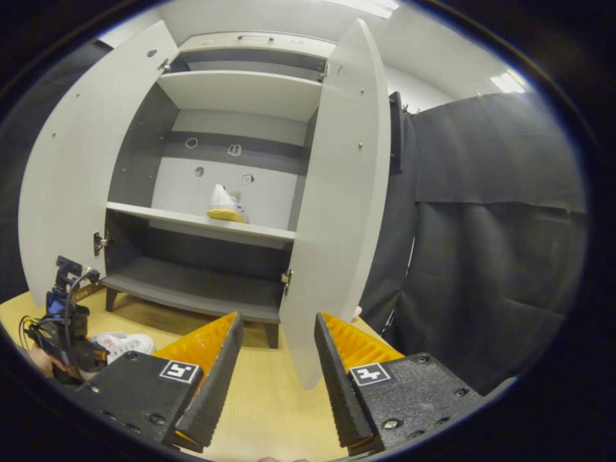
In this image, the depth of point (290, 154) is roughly 65.6 cm.
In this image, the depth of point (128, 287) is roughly 31.1 cm.
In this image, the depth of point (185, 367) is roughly 5.6 cm.
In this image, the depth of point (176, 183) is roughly 57.9 cm.
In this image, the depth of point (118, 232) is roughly 36.5 cm.
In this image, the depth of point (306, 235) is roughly 35.3 cm.
